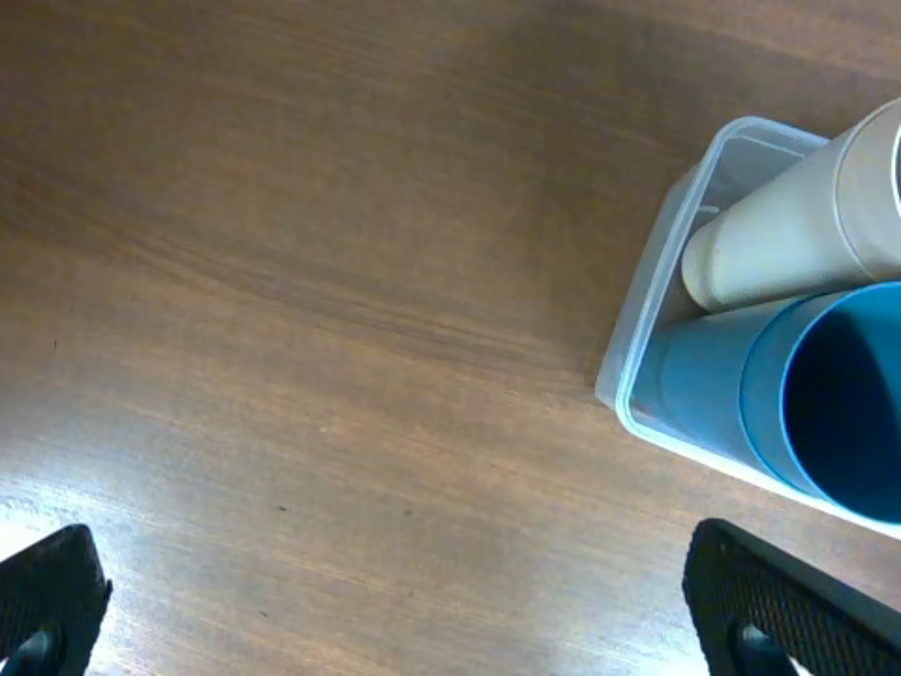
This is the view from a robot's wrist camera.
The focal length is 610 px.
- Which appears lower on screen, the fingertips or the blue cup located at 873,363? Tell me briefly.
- In the shot, the fingertips appear lower than the blue cup located at 873,363.
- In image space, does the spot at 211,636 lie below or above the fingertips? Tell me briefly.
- The spot at 211,636 appears below the fingertips in the 2D image.
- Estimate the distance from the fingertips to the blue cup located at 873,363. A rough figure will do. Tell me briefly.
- 29 centimetres.
